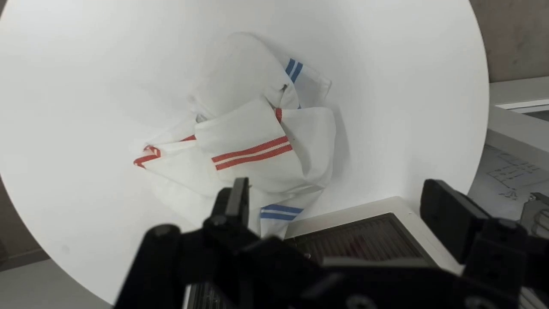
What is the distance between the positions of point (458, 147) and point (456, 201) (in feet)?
1.841

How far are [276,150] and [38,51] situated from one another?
0.415 m

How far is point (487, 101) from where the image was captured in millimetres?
588

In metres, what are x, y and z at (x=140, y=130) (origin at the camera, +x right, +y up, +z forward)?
(-0.238, 0.044, 0.563)

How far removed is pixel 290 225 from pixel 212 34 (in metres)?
0.396

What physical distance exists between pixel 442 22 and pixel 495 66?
3.149 feet

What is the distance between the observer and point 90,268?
2.195 ft

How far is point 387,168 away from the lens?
2.072 ft

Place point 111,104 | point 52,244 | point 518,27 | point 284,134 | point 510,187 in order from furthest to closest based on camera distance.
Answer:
point 518,27
point 510,187
point 52,244
point 111,104
point 284,134

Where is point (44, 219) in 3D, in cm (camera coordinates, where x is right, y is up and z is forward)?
(-44.9, -12.6, 61.8)

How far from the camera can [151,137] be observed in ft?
1.864

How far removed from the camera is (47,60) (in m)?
0.513

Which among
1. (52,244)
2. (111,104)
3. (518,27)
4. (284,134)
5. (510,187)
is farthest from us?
(518,27)

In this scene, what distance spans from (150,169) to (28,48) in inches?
10.67

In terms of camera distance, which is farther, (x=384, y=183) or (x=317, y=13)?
(x=384, y=183)

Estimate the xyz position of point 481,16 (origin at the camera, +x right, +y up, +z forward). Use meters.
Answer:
(0.783, 0.528, 1.193)

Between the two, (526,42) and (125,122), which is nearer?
(125,122)

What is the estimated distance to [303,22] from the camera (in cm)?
52.0

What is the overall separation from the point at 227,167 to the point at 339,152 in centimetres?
22.3

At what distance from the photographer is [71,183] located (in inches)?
23.34

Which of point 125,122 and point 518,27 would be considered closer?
point 125,122

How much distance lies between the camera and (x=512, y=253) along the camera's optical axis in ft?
0.307

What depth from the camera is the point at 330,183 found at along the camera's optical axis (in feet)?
2.084
